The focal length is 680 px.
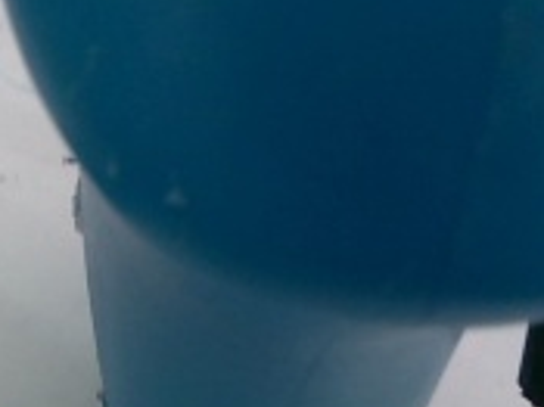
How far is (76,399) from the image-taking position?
16.7 cm

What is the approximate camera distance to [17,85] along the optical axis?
22.5 centimetres

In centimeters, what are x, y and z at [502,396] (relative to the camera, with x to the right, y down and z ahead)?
(5.7, 5.0, 18.5)

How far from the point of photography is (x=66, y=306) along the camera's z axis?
0.595ft

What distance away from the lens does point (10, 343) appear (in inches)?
6.79

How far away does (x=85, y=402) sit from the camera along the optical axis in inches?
6.57

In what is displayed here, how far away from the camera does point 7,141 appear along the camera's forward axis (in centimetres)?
21.1

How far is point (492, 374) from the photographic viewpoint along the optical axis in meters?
0.188

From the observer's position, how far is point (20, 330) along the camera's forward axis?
175mm

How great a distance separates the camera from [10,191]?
0.201 m
